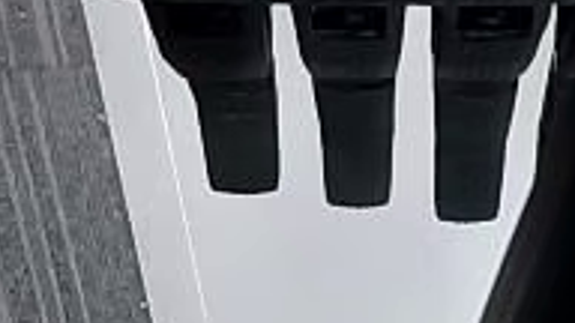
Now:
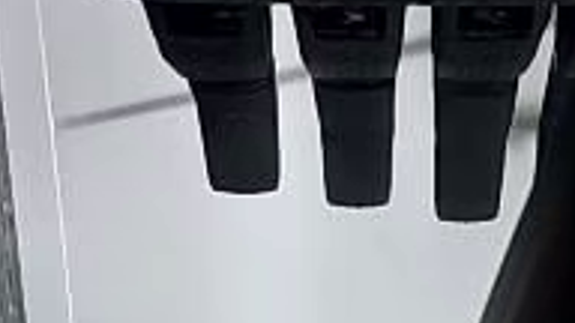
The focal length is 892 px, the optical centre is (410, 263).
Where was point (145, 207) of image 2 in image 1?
hidden
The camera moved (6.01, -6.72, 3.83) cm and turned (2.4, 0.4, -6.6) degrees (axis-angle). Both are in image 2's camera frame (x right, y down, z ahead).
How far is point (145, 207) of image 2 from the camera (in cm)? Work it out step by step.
Same point in image 1: hidden, so can't triangulate
Depth by eye ≈ 45.1 cm
